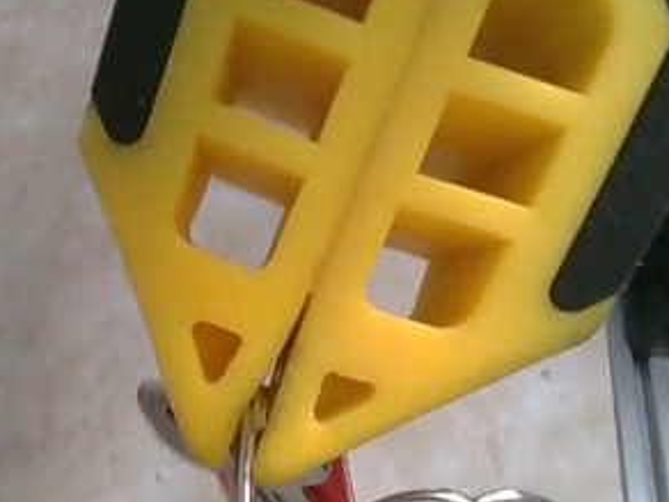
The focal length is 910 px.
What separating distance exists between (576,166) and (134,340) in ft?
1.434

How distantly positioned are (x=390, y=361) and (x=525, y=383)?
0.402 m

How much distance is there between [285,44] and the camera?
0.081 m

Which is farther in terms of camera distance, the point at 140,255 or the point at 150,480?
the point at 150,480

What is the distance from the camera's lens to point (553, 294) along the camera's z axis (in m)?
0.085

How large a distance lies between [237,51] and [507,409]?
405mm

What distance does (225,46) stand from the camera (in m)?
0.079

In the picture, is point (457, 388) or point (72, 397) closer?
point (457, 388)

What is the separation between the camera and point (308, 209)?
0.083m

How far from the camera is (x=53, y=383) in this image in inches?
18.75

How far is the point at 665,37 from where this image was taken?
3.09 inches

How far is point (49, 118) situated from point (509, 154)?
0.580 meters

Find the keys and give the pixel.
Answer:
(315, 487)

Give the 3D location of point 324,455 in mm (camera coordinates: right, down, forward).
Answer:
(-1, 20, 91)

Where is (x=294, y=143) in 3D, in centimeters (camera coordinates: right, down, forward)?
(-0.4, -1.0, 8.1)

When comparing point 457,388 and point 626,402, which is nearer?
point 457,388

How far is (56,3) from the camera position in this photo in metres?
0.713

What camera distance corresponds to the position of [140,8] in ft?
0.258
